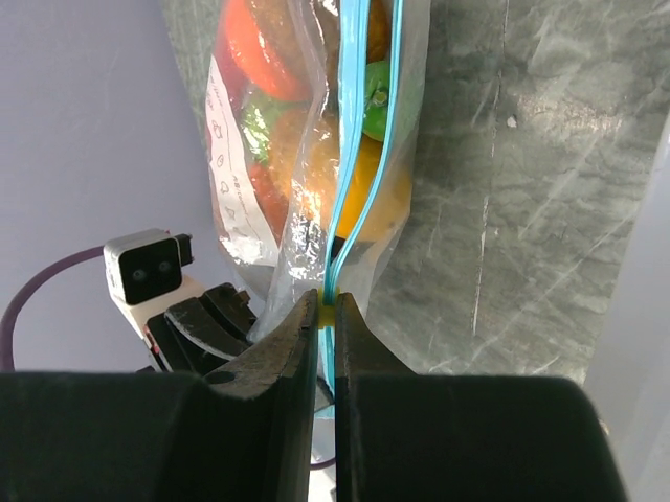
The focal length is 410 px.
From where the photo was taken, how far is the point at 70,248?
598mm

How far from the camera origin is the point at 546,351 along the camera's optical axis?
233 mm

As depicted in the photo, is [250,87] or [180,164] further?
[180,164]

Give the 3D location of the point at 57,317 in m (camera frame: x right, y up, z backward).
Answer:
(-0.444, -0.107, -0.631)

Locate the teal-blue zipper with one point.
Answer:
(331, 251)

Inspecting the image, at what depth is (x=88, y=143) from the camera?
1.837ft

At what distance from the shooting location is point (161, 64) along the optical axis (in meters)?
0.570

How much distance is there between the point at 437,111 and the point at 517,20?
6.3 centimetres

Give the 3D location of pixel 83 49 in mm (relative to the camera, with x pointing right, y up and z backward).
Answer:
(-330, 253, -516)

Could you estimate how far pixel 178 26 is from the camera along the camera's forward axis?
1.615ft

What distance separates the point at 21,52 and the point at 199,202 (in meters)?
0.291

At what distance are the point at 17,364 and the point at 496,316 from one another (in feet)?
2.338

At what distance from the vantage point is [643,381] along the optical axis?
191 mm

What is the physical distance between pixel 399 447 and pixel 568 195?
0.185 metres

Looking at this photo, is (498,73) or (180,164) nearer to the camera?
(498,73)

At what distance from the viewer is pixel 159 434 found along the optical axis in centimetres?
3.3

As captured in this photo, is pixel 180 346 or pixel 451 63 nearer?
pixel 451 63

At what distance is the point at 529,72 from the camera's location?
17.4 centimetres
